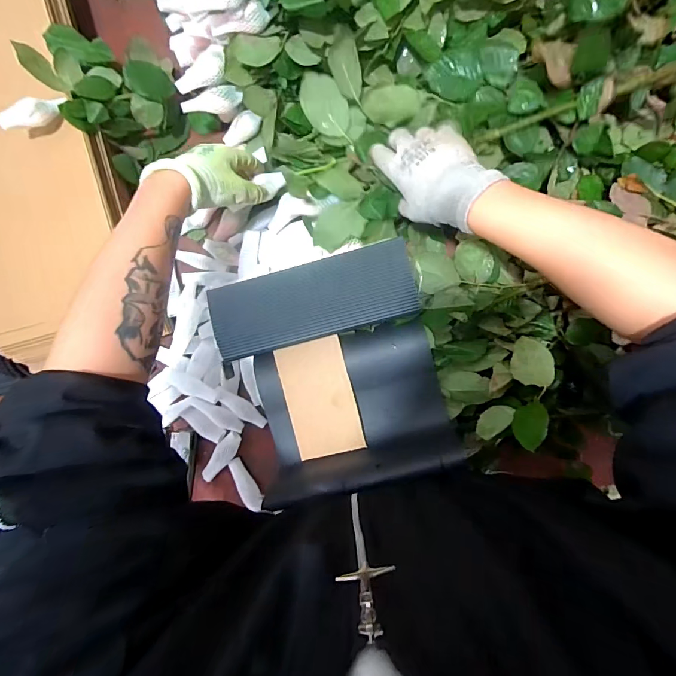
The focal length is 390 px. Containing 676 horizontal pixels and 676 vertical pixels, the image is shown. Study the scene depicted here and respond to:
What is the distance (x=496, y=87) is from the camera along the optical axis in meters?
0.445

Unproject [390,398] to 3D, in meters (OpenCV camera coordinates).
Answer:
(0.062, 0.071, 0.459)

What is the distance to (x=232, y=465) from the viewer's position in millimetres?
585

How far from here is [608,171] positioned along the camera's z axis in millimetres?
494

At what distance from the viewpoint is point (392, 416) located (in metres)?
0.458

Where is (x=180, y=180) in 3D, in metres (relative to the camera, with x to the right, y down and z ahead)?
(-0.151, -0.151, 0.378)

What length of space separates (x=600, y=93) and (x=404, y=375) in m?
0.374

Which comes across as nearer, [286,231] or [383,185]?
[383,185]

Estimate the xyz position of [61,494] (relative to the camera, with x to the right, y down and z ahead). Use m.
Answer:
(-0.159, 0.090, 0.231)

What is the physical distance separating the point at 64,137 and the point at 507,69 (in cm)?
64.3

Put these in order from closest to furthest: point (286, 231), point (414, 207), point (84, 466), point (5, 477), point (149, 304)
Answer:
point (5, 477) → point (84, 466) → point (149, 304) → point (414, 207) → point (286, 231)

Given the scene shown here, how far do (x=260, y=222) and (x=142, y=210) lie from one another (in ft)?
0.718

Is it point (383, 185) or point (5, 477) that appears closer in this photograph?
point (5, 477)

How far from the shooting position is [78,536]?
226mm

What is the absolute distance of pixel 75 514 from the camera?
232 millimetres

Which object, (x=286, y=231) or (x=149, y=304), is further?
(x=286, y=231)

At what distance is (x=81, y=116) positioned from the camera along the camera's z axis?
20.39 inches

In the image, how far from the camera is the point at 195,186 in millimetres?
389

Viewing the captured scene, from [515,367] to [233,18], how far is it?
0.503 metres

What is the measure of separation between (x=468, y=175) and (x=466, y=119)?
12.0 centimetres

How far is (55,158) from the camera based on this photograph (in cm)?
61.1

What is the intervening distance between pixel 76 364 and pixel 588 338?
48.9cm

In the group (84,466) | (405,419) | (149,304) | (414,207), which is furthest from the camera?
(405,419)
